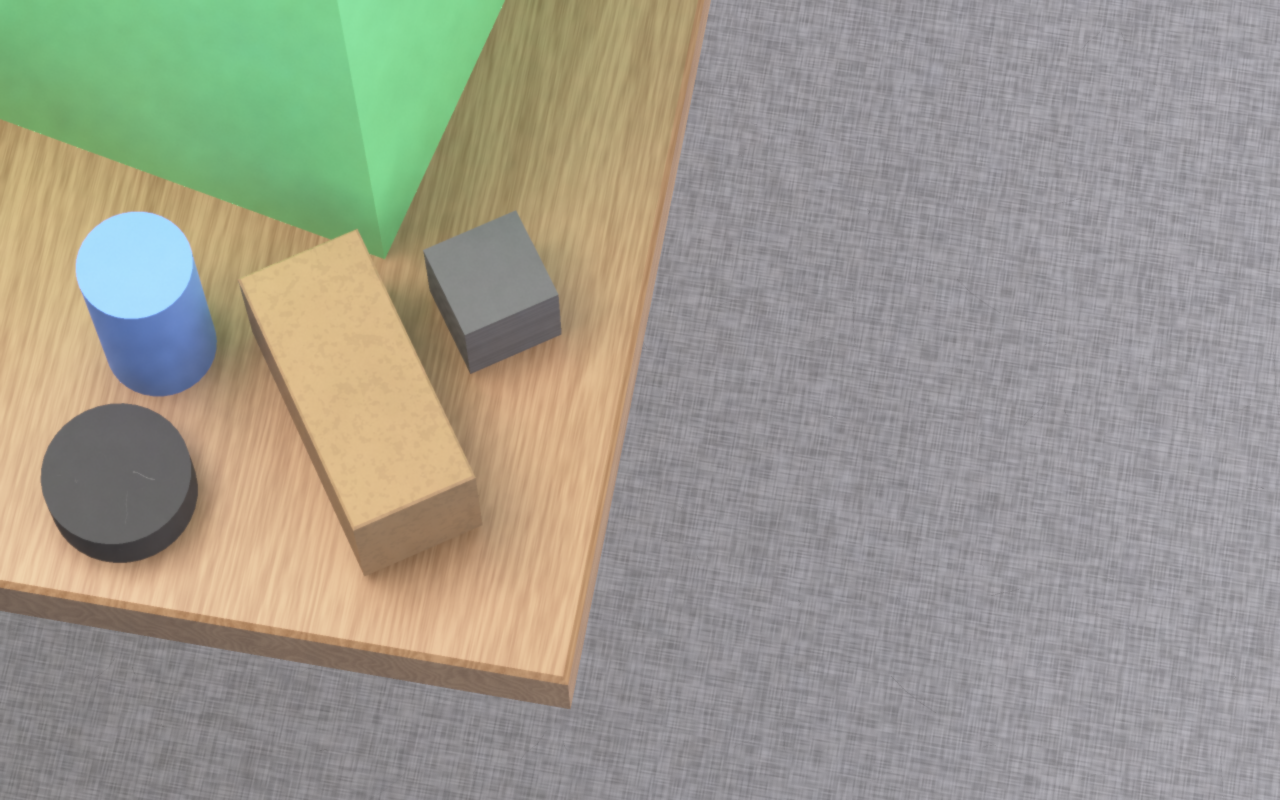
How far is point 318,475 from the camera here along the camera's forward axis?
122.5 cm

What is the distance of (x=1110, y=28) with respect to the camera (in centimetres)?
201.5

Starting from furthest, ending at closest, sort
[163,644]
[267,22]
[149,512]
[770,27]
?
1. [770,27]
2. [163,644]
3. [149,512]
4. [267,22]

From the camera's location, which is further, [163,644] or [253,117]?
[163,644]

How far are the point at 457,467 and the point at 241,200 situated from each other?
0.461 feet

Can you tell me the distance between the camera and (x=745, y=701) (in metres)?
1.877

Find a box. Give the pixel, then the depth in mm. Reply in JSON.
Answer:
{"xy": [361, 402], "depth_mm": 1189}

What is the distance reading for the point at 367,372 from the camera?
3.913 feet

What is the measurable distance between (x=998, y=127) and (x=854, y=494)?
22.2 cm

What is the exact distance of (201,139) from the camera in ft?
4.014

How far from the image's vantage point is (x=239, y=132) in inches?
47.45

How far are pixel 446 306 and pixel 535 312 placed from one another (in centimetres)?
3.0

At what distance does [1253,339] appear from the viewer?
1.947 metres

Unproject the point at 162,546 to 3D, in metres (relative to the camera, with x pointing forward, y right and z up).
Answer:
(1.216, -0.154, -0.047)

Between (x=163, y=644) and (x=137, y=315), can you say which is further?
(x=163, y=644)

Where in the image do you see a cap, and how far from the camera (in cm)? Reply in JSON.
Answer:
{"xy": [119, 483], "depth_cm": 120.8}

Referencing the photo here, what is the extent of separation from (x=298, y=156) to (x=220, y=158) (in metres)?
0.039

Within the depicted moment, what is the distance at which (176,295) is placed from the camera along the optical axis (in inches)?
46.50

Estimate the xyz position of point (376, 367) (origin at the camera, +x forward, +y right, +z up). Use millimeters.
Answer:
(1193, -84, 10)
